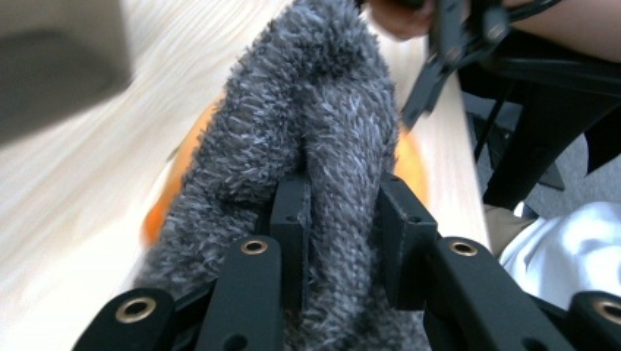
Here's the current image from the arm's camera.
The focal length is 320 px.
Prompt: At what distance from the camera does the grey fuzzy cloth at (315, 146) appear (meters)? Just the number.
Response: 0.088

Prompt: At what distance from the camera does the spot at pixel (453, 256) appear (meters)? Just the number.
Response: 0.067

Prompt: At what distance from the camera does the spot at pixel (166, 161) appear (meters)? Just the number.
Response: 0.219

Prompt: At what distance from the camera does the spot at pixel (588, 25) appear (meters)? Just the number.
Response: 0.291

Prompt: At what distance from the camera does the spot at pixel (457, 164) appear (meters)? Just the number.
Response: 0.269

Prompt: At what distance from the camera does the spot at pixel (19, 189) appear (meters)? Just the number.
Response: 0.187

